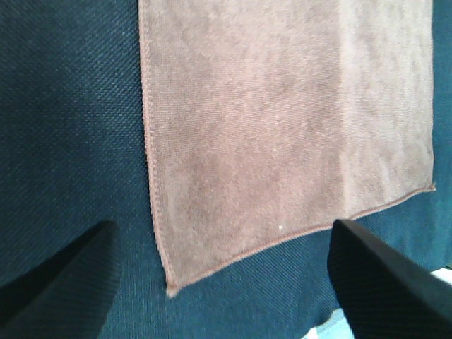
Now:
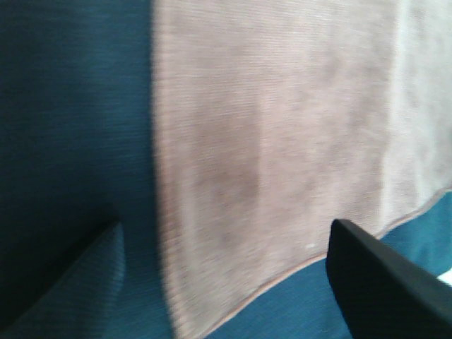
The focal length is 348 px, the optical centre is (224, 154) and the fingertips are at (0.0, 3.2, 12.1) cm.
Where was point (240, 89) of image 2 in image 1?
[207, 101]
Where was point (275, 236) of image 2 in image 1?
[246, 217]
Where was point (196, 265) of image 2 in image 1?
[177, 231]
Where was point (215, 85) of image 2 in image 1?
[186, 99]
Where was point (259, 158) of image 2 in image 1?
[227, 153]
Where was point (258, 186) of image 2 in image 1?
[228, 175]
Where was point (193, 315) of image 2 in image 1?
[175, 267]
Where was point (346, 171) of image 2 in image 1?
[306, 166]
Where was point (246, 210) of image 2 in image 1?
[219, 193]
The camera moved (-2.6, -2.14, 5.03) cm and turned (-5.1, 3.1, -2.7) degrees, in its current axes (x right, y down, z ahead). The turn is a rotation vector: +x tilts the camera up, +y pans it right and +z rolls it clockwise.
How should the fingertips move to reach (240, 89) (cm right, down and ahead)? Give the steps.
Match in image 1: (207, 101)
Lens distortion: small
With the camera's turn undone = (207, 101) rotated by (5.1, -3.1, 2.7) degrees = (191, 67)
Disparity in x = 191 - 240 = -49 px
Pixels from centre = 191 - 224 = -33 px
Depth = (focal length × move right - pixels from centre × move ahead) / disparity = (348 × (-2.6) - (-33) × 5.03) / (-49) = (-904.8 - (-165.99)) / (-49) = -738.81 / (-49) = 15.1 cm
Right of the camera = (x - centre x) × depth / focal length = (240 - 224) × 15.1 / 348 = 0.7 cm
Down from the camera = (y - centre y) × depth / focal length = (89 - 154) × 15.1 / 348 = -2.8 cm
Offset = (right, down, depth) - fingertips = (0.7, -2.8, 15.1) - (0.0, 3.2, 12.1) = (0.7, -6.0, 3.0) cm
Is that point where the fingertips would close? no
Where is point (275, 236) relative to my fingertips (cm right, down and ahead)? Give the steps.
Match in image 1: (246, 217)
Lens distortion: small
With the camera's turn undone = (246, 217) rotated by (5.1, -3.1, 2.7) degrees = (225, 186)
Disparity in x = 225 - 275 = -50 px
Pixels from centre = 225 - 224 = 1 px
Depth = (focal length × move right - pixels from centre × move ahead) / disparity = (348 × (-2.6) - 1 × 5.03) / (-50) = (-904.8 - 5.03) / (-50) = -909.83 / (-50) = 18.2 cm
Right of the camera = (x - centre x) × depth / focal length = (275 - 224) × 18.2 / 348 = 2.7 cm
Down from the camera = (y - centre y) × depth / focal length = (236 - 154) × 18.2 / 348 = 4.3 cm
Offset = (right, down, depth) - fingertips = (2.7, 4.3, 18.2) - (0.0, 3.2, 12.1) = (2.7, 1.1, 6.1) cm
Is that point where the fingertips would close? no
